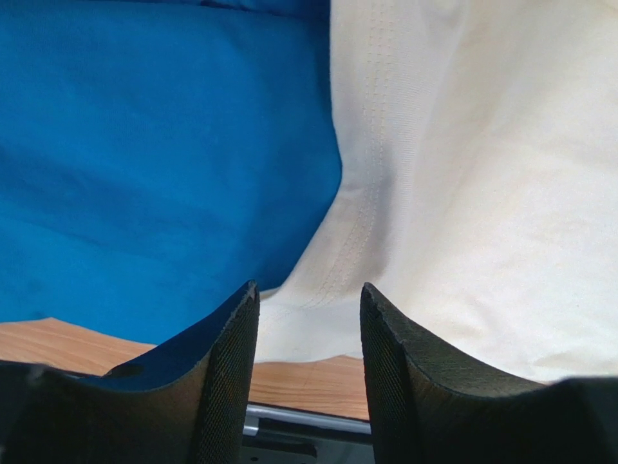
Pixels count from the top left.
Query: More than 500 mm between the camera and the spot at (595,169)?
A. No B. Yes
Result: A
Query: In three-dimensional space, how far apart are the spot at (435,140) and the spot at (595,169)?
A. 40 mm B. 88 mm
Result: B
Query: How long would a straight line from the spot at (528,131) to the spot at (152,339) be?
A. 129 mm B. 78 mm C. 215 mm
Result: C
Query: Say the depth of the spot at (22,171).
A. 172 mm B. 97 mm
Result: A
